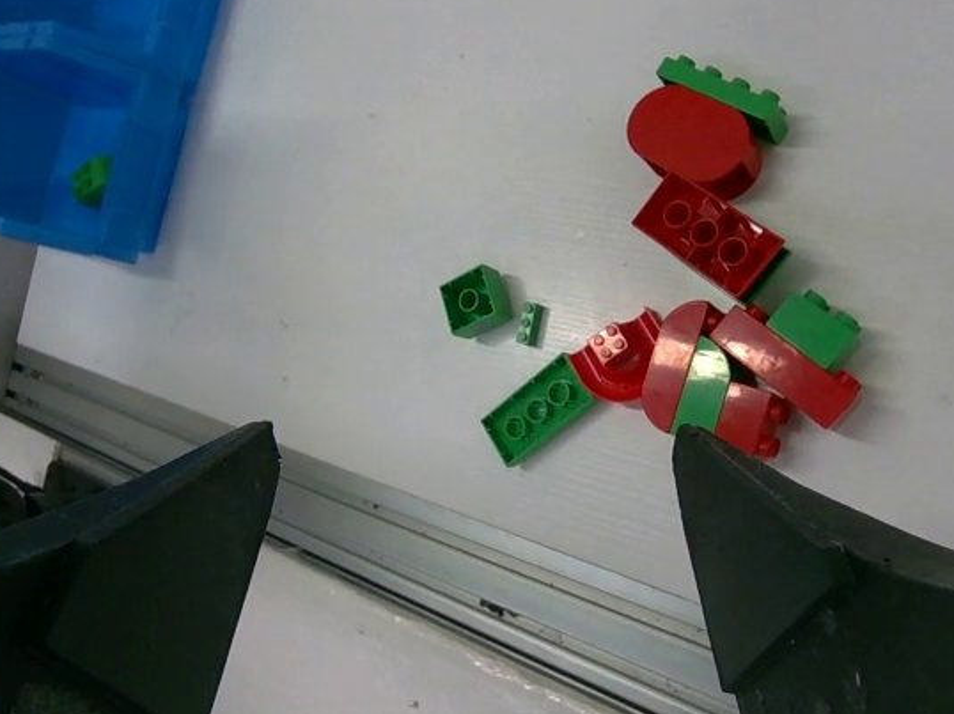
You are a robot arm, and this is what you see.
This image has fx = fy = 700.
Q1. Suppose the tiny green lego at 761,107 is slid to the left in the camera's view while the gripper stays still. Relative to the gripper, is the tiny green lego at 761,107 moving toward it or away from it?
A: toward it
B: away from it
A1. A

Q2. Once the picture is rotated 180 degrees, which would have the smaller top-origin y pixel value, the tiny green lego at 761,107 or the red lego at 690,222?
A: the tiny green lego
B: the red lego
A2. B

